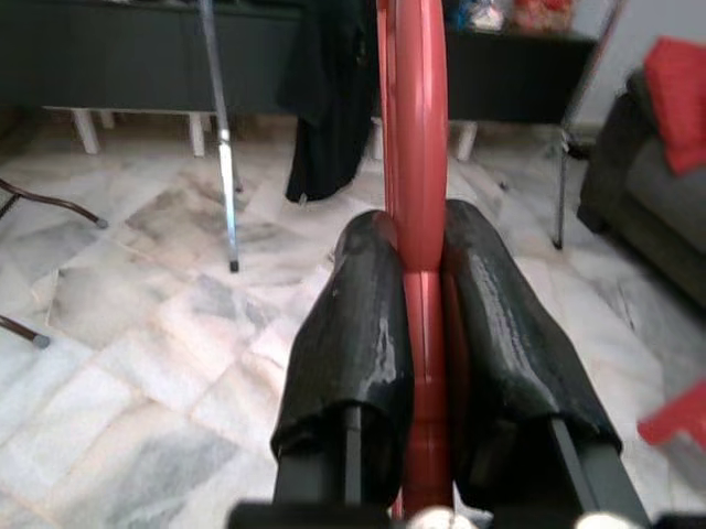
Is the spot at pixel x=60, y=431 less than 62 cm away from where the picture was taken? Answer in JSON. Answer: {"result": false}
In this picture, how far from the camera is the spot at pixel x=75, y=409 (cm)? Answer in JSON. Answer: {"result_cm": 86.4}
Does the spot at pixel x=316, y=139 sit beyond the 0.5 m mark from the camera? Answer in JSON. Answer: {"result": true}
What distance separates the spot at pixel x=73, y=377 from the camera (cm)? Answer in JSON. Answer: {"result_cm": 91.4}
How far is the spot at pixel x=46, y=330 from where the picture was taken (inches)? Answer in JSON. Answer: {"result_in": 39.4}
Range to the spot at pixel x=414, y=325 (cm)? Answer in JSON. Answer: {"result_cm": 7.1}
